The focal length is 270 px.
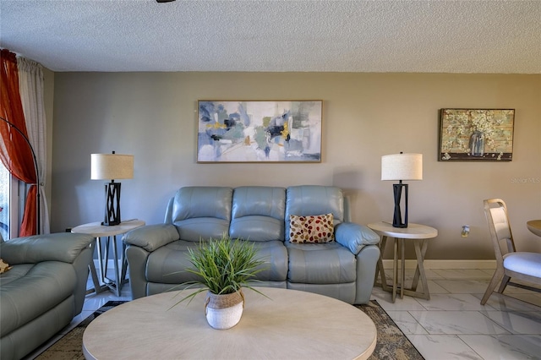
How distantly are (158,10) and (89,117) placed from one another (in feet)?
6.05

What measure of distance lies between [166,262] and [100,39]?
212cm

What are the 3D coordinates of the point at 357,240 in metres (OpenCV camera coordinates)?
(0.72, 0.50, 2.23)

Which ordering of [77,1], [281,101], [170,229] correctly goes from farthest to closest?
[281,101], [170,229], [77,1]

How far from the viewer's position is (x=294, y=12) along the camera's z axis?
206cm

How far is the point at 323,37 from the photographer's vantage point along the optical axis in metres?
2.43

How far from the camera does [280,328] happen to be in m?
1.19

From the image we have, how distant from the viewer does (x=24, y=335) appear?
1504 millimetres

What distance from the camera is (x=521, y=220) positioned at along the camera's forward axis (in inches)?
128

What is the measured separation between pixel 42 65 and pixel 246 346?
3745 millimetres

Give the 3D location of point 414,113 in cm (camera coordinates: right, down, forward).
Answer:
(172, -79, 325)

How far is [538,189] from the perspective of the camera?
325 centimetres

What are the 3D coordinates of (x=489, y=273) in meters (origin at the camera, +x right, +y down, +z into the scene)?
(2.52, 1.07, 3.12)

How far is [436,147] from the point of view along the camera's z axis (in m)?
3.25

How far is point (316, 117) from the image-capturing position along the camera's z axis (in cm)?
321

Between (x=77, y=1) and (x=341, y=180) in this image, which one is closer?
(x=77, y=1)

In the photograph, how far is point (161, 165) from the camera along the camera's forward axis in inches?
128

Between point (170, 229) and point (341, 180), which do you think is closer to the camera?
point (170, 229)

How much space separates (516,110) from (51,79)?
18.2 feet

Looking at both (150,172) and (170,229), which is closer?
(170,229)

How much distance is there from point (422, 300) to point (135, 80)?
3827 mm

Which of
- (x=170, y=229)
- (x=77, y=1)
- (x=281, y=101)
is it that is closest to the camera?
(x=77, y=1)

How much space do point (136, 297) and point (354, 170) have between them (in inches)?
101
